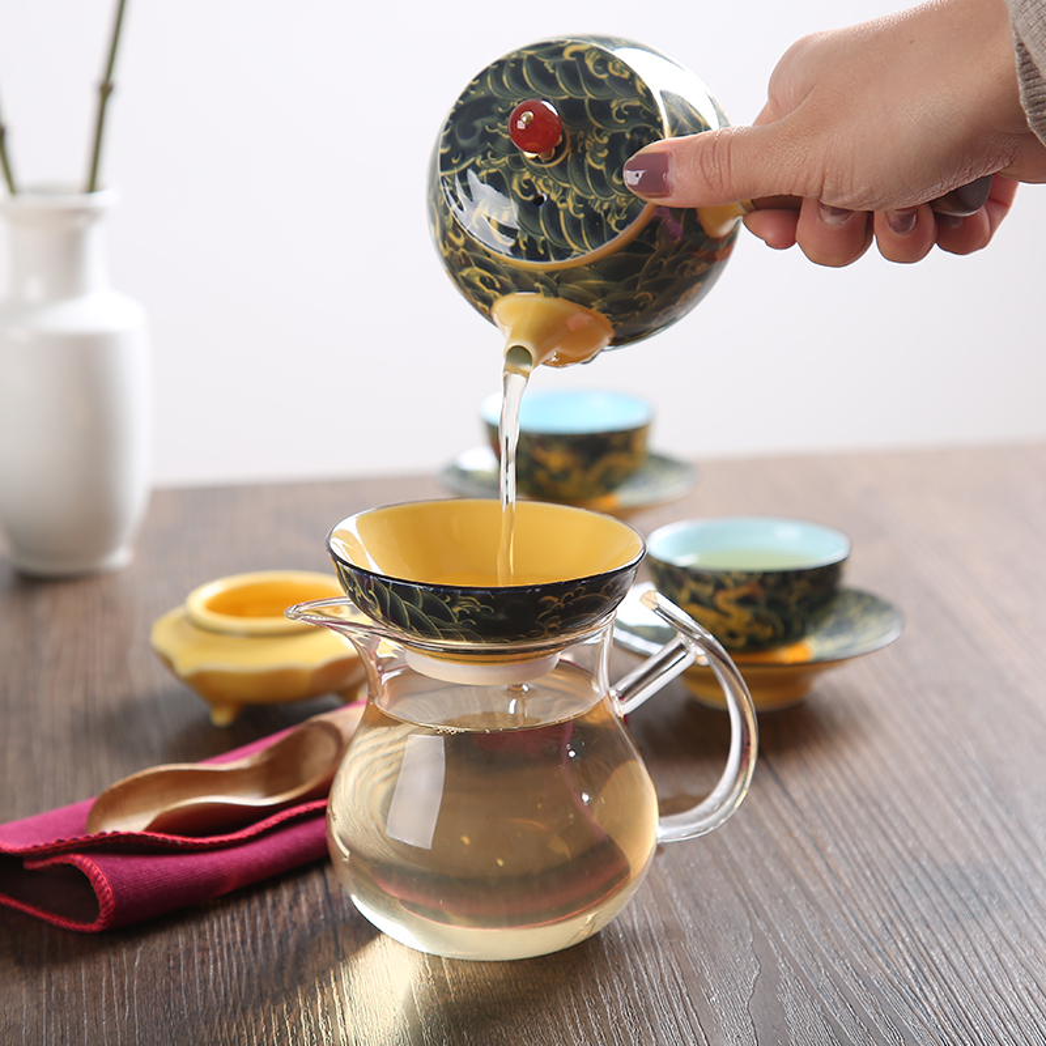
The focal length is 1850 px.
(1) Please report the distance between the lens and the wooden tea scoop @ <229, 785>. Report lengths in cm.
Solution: 54.0 centimeters
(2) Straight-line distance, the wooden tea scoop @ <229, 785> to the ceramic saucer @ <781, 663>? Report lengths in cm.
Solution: 17.9 centimeters
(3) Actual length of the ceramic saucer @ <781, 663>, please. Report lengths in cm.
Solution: 9.3 centimeters
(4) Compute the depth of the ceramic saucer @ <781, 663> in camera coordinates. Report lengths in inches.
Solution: 23.3 inches
